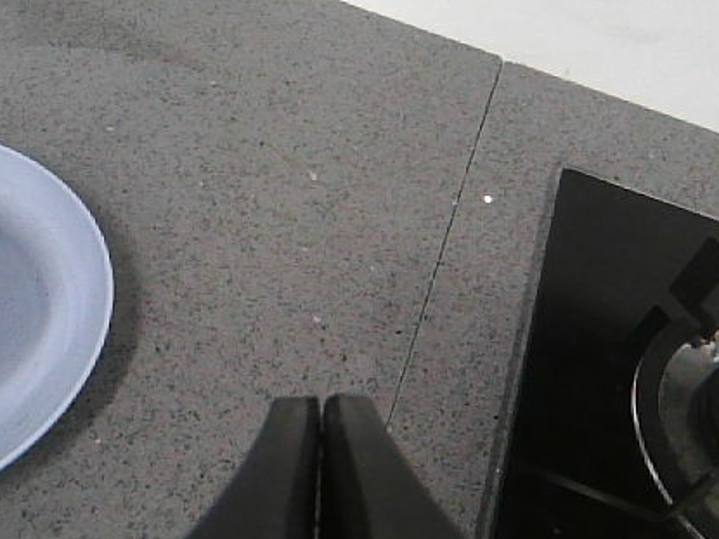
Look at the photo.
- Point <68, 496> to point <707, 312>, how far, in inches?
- 13.6 in
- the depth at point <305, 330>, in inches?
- 17.7 in
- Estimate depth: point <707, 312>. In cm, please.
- 48.4 cm
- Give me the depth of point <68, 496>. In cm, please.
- 36.9 cm
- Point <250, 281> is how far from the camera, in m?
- 0.463 m
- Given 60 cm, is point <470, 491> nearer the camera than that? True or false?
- true
